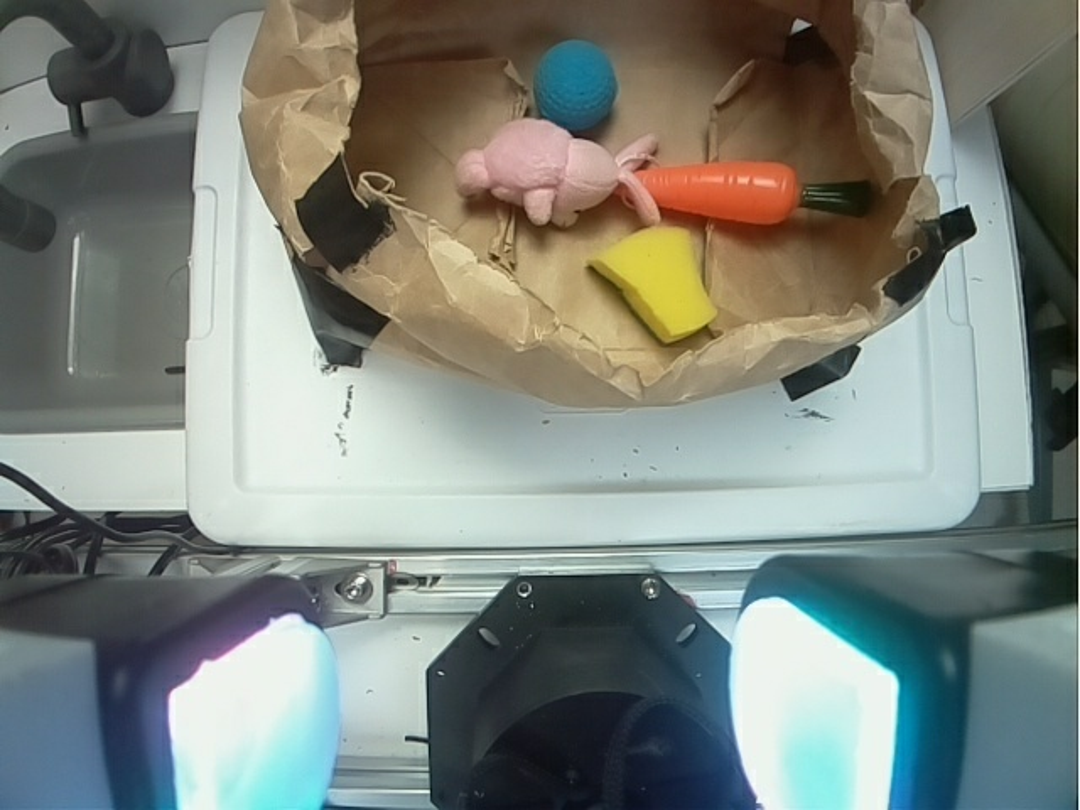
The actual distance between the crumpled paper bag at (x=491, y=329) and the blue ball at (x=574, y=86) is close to 16.7 centimeters.
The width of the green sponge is 5.7 centimeters.
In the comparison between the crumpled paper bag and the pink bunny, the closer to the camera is the crumpled paper bag.
